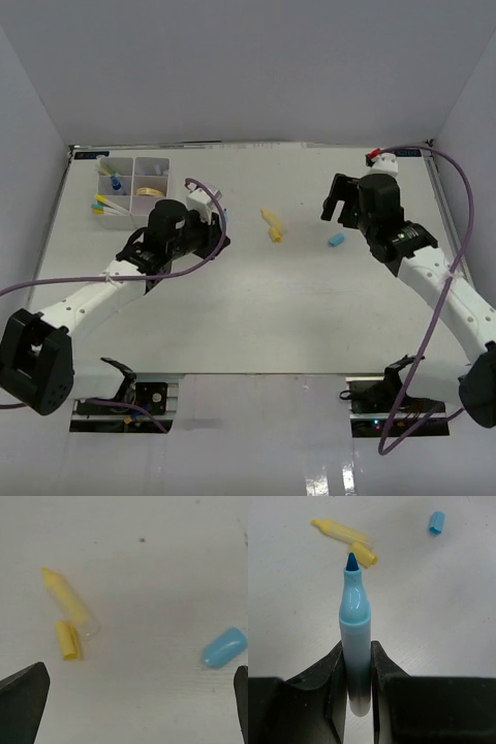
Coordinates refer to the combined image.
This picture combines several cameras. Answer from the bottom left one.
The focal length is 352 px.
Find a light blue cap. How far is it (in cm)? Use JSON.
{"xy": [224, 647], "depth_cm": 33.4}
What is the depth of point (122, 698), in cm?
36.2
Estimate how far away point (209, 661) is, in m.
0.336
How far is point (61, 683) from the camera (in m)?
0.380
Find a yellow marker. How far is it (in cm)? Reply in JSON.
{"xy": [69, 602], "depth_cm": 38.2}
